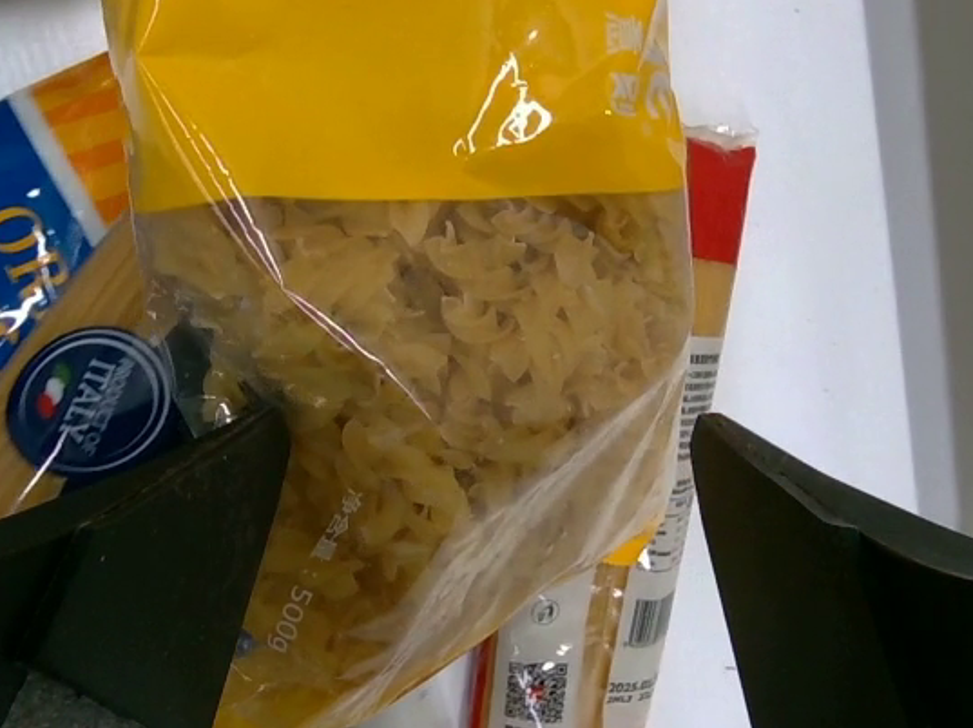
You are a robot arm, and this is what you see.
| the bag @ (408, 145) from gripper fingertips (centimetres) | 5.9 |
